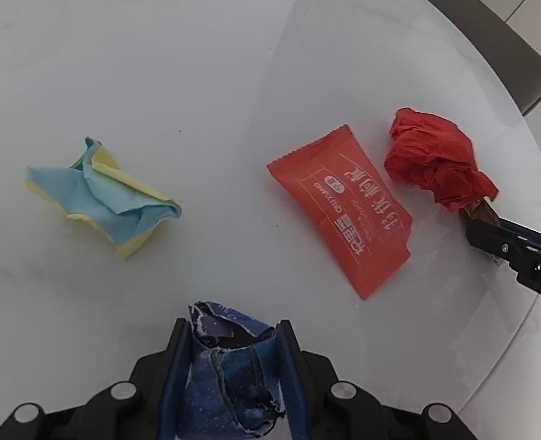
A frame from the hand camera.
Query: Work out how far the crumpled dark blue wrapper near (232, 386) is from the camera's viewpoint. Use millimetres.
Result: 82 millimetres
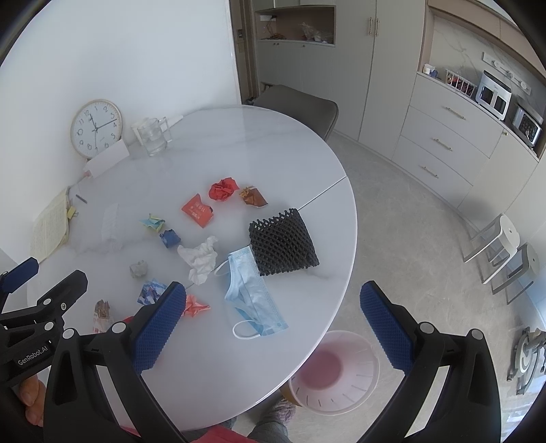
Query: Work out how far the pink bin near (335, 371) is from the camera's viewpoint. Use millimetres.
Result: 567 millimetres
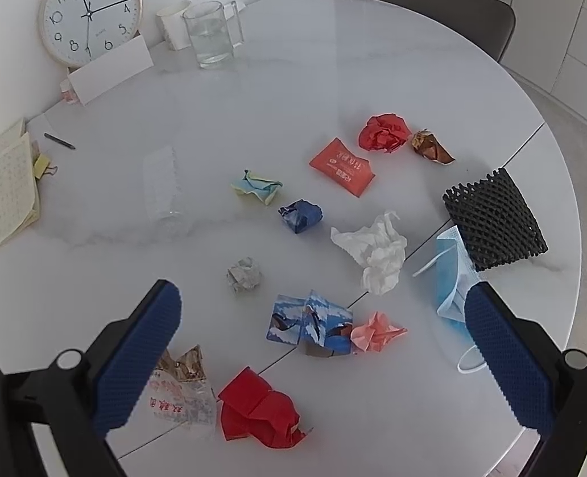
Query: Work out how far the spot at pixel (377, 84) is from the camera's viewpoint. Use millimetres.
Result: 552 millimetres
